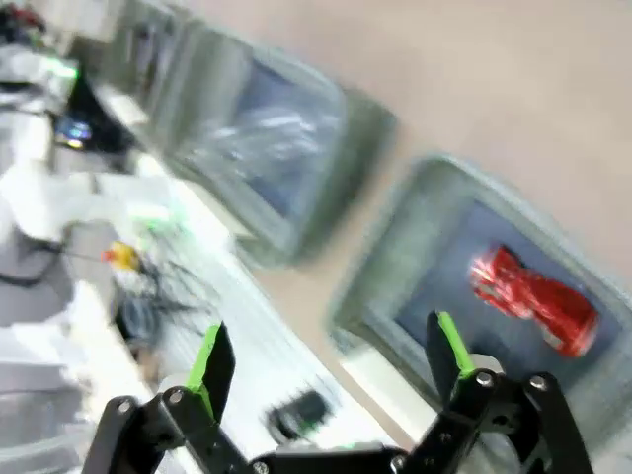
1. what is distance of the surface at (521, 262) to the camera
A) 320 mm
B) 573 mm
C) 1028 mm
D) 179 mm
A
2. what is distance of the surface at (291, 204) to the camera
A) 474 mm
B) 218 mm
A
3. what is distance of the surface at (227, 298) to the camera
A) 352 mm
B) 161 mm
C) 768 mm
C
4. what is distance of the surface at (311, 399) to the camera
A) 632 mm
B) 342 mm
A
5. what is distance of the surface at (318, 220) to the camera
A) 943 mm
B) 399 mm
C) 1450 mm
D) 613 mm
B
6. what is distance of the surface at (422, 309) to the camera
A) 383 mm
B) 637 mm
A
